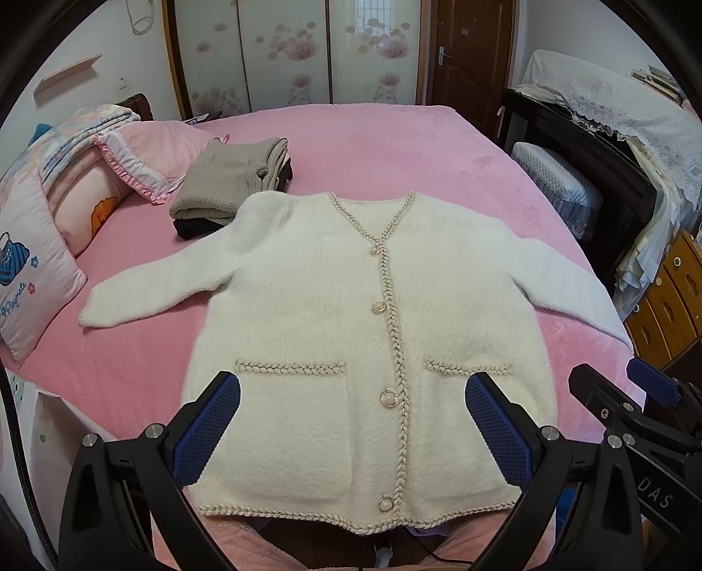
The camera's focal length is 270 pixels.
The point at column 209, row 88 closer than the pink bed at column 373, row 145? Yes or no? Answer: No.
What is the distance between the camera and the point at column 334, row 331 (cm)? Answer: 34.6 centimeters or so.
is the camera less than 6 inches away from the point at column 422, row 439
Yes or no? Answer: No.
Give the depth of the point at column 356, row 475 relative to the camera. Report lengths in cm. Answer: Maybe 24.2 centimeters.
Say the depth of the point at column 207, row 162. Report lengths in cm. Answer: The camera is 51.2 centimeters from the point at column 207, row 162.
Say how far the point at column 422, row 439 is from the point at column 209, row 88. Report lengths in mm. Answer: Close to 2560 millimeters.
